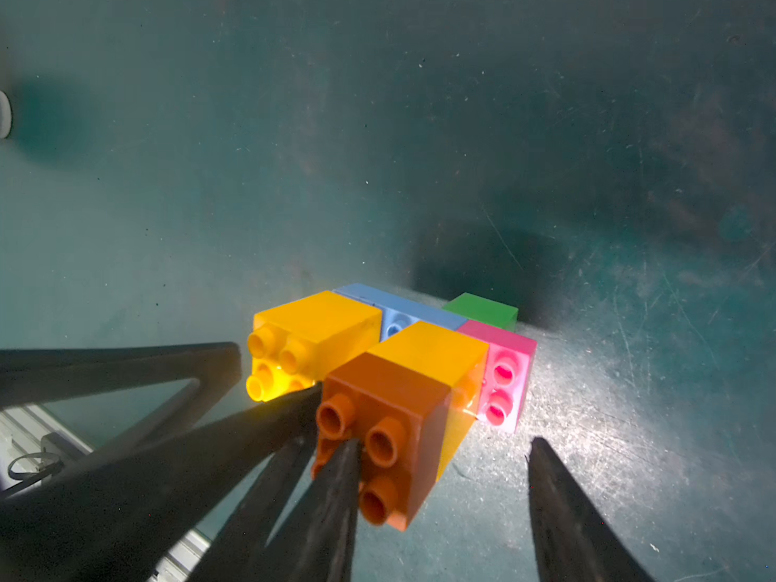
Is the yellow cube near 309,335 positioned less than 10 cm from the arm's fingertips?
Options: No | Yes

Yes

